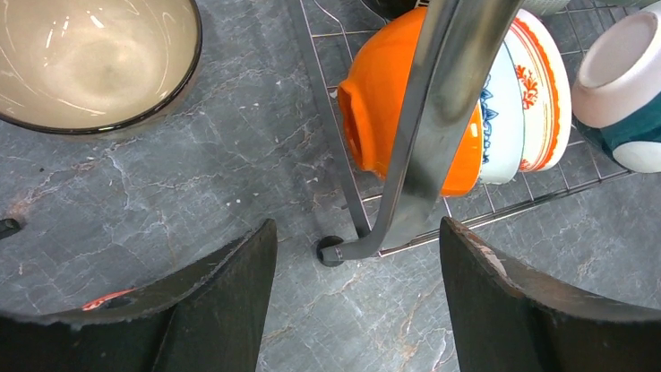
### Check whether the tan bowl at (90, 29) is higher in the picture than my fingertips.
Yes.

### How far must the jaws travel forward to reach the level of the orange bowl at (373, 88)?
Roughly 3.5 in.

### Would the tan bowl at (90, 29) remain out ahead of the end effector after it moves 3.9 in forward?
Yes

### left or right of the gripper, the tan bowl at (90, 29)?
Left, as far as I can tell.

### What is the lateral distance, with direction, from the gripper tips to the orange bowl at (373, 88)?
Best guess: 0.3 in right.

